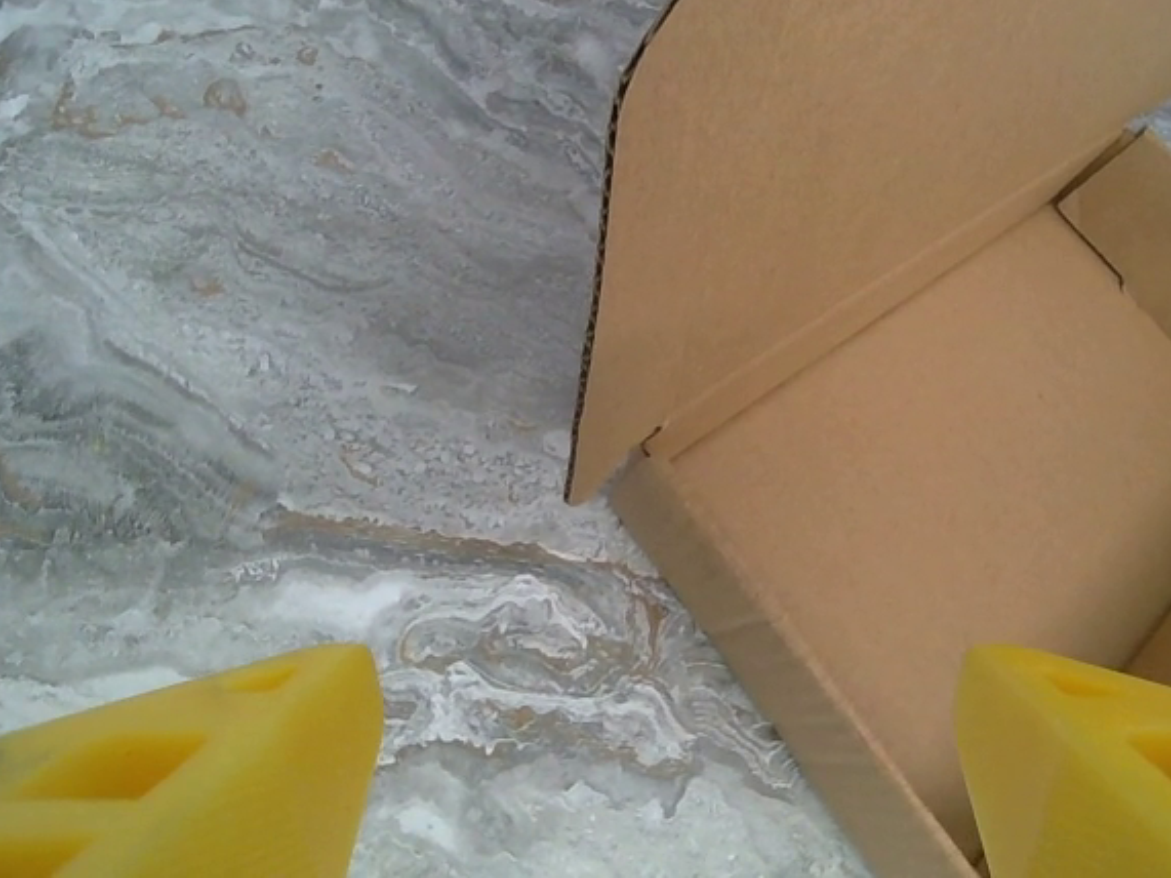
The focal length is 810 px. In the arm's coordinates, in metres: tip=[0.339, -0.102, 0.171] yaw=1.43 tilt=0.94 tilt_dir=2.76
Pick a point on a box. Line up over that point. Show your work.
Box: at (944, 364)
Going straight down, the gripper lands at: (495, 739)
Offset right in the image ≈ 0.169 m
Offset up in the image ≈ 0.144 m
Image right, in the arm's axes = (cos(yaw), sin(yaw)) = (cos(1.43), sin(1.43)) = (0.140, 0.990)
Image up, in the arm's axes = (-sin(yaw), cos(yaw)) = (-0.990, 0.140)
Move = offset right · image right + offset up · image up = 0.169 · (0.140, 0.990) + 0.144 · (-0.990, 0.140) = (-0.119, 0.187) m
Goal = tip + move = (0.339, -0.102) + (-0.119, 0.187) = (0.220, 0.085) m
Length of the move = √((-0.119)² + 0.187²) = 0.222 m
Lined up already (within 0.02 m)? 0.222 ≥ 0.02, so no
